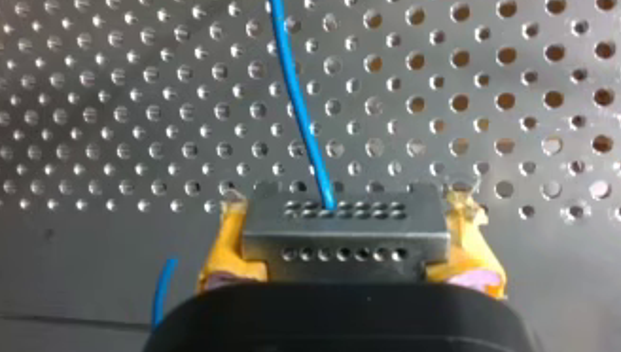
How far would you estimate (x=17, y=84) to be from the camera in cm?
34.0

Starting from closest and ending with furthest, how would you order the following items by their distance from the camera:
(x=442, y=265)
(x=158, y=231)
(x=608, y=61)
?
(x=442, y=265) < (x=608, y=61) < (x=158, y=231)

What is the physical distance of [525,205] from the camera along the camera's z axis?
0.840 feet

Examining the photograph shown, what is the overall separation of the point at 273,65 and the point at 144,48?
7.5 centimetres

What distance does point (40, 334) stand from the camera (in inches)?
13.87

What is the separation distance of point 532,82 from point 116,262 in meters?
0.241

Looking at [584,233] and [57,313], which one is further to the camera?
[57,313]

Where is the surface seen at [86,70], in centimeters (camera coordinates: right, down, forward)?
(-12.3, -5.8, 32.7)

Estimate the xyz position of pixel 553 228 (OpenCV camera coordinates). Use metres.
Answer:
(0.110, 0.023, 0.251)

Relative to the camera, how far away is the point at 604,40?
244mm

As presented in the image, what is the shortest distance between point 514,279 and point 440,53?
111mm

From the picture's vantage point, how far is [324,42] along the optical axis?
11.17 inches

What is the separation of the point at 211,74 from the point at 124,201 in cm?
8.7

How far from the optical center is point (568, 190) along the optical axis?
0.249 m

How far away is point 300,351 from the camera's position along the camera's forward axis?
0.255 feet

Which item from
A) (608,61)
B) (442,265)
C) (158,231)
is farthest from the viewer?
(158,231)

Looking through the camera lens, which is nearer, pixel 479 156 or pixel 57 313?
pixel 479 156

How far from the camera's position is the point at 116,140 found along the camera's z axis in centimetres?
32.5

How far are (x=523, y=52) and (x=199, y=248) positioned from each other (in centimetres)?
19.1

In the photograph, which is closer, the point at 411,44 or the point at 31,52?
the point at 411,44

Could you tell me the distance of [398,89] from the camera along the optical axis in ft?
0.898

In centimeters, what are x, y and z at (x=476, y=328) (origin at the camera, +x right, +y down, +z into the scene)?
(2.4, 2.2, 8.1)

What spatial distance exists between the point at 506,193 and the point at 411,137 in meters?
0.052
